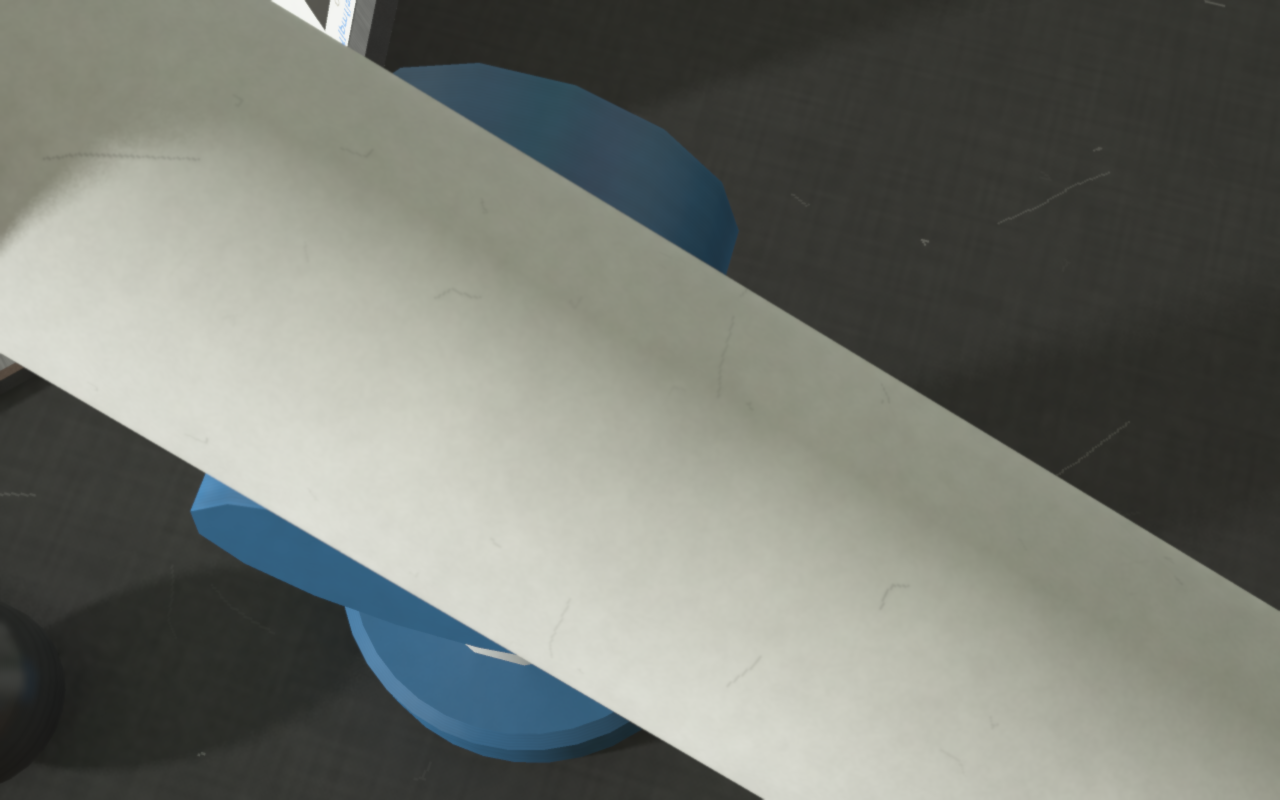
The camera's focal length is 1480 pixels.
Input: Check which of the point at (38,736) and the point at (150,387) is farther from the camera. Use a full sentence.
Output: Between the point at (38,736) and the point at (150,387), the more distant from the lens is the point at (38,736).
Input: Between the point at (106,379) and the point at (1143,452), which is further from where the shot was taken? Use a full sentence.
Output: Of the point at (1143,452) and the point at (106,379), the camera is farther from the point at (1143,452).
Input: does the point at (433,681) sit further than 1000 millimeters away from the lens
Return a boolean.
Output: false
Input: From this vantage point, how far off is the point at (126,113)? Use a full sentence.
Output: From the lens, the point at (126,113) is about 195 millimeters away.
